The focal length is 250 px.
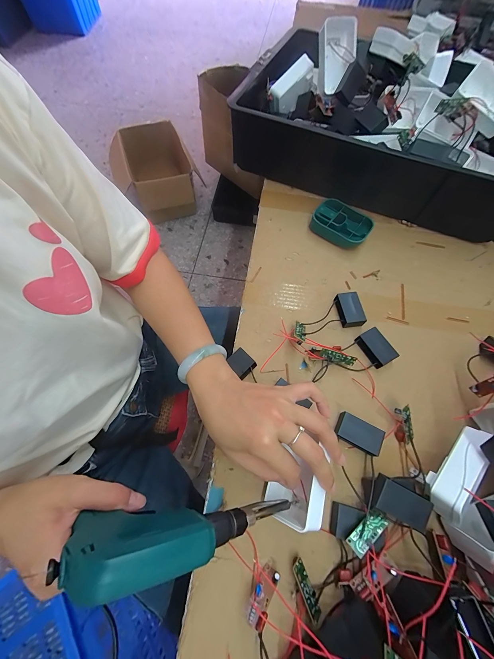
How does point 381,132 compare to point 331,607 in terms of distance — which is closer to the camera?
point 331,607

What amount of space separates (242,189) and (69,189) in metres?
1.329

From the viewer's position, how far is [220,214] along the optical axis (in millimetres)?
1383

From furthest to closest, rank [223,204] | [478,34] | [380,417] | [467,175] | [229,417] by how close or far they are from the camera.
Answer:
1. [223,204]
2. [478,34]
3. [467,175]
4. [380,417]
5. [229,417]

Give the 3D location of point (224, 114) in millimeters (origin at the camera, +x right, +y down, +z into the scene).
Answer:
(-104, -974, 1137)

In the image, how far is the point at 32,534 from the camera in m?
0.190

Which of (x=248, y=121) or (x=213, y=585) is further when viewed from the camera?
(x=248, y=121)

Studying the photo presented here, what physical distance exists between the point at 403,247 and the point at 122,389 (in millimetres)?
486

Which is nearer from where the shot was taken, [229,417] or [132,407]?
[229,417]

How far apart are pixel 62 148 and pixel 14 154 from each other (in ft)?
0.154

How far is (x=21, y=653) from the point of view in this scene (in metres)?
0.722

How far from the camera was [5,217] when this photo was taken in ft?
0.555

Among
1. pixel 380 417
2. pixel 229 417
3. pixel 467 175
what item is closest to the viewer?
pixel 229 417

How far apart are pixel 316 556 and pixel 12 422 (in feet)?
1.000

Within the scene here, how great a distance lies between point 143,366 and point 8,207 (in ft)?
0.869

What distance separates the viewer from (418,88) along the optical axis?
399 millimetres

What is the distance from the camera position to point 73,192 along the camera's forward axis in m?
0.226

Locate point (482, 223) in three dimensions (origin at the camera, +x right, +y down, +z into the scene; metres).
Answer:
(0.351, -0.158, 0.376)

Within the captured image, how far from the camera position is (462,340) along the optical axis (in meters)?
0.354

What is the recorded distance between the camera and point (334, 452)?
9.46 inches

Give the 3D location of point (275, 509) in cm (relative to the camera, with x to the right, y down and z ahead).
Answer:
(2.7, 17.1, 23.9)

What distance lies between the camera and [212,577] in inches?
9.51

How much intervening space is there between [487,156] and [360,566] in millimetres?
608
